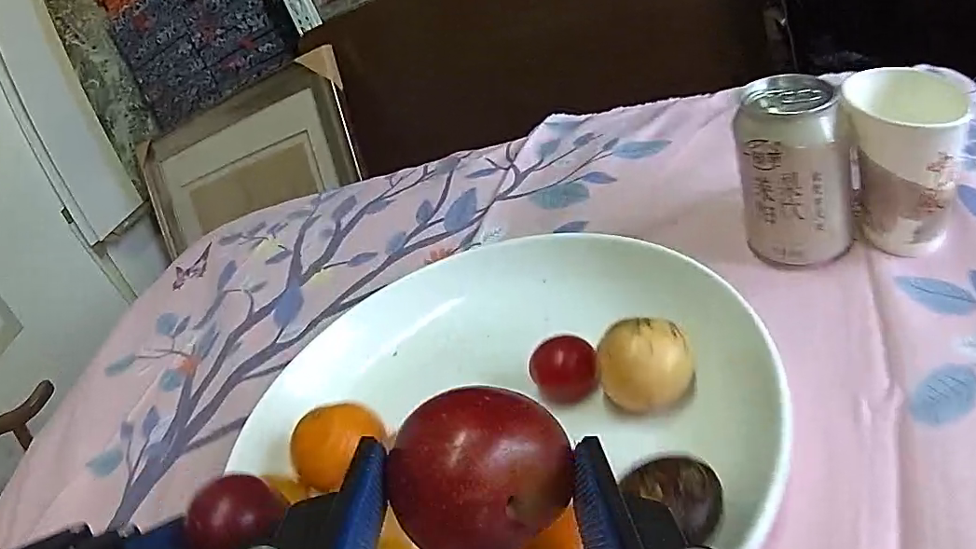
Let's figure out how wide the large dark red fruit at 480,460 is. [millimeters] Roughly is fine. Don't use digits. Forty millimetres.
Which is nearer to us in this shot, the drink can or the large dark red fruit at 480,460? The large dark red fruit.
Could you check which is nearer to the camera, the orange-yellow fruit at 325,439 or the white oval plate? The orange-yellow fruit.
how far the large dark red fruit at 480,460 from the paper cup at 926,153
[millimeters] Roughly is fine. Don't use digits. Two hundred forty-five millimetres.
